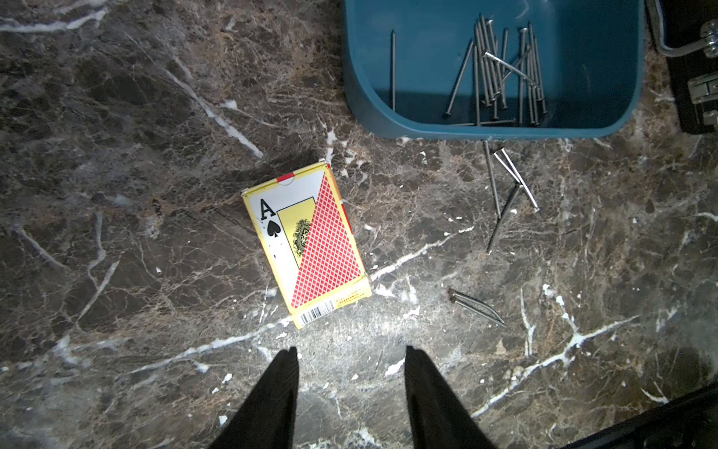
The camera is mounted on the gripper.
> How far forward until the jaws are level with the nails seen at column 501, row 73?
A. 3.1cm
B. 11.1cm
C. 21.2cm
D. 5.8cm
C
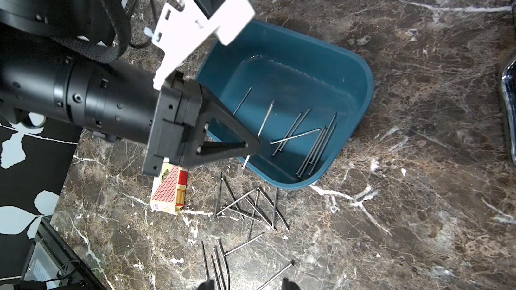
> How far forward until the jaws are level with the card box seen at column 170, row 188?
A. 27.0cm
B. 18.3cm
A
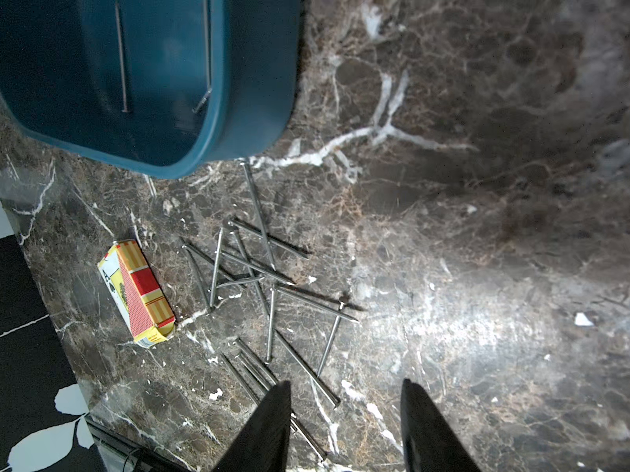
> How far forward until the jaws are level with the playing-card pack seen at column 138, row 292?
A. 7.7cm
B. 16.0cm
B
